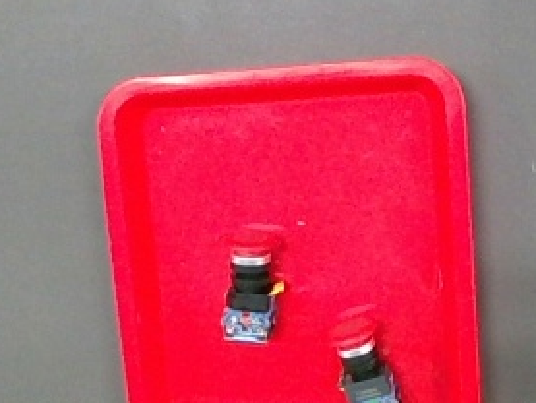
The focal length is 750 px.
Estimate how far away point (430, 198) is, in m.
0.55
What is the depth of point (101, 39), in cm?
56.4
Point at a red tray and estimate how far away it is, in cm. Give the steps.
Position in the image: (347, 155)
Edge pixels: (118, 306), (473, 279)
Size in pixels = √((473 - 118)² + (306 - 279)²) = 356 px
Actual size ≈ 26.7 cm
Distance = focal length · actual size / size in pixels = 750 · 26.7 / 356 = 56.2 cm
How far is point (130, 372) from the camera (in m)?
0.58
